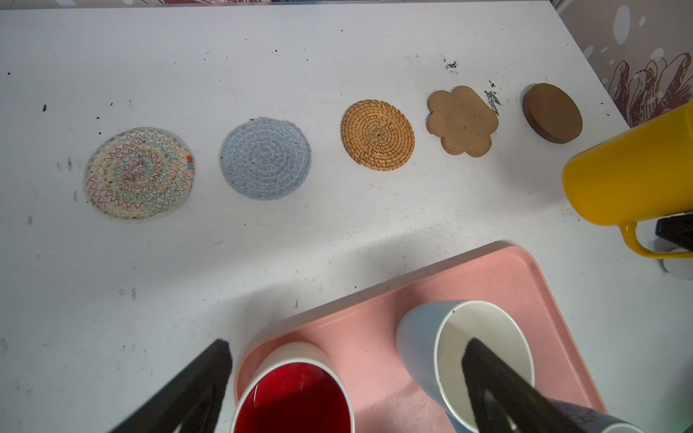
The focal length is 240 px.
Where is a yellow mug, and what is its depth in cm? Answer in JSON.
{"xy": [629, 179], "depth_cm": 22.0}
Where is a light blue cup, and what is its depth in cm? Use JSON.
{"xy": [436, 329], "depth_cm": 18.1}
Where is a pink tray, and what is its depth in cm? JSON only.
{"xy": [501, 277], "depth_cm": 31.8}
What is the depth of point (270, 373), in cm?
23.3
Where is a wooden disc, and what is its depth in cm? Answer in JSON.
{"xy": [552, 113], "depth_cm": 42.0}
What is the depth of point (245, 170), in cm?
29.1
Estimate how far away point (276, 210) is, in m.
0.290
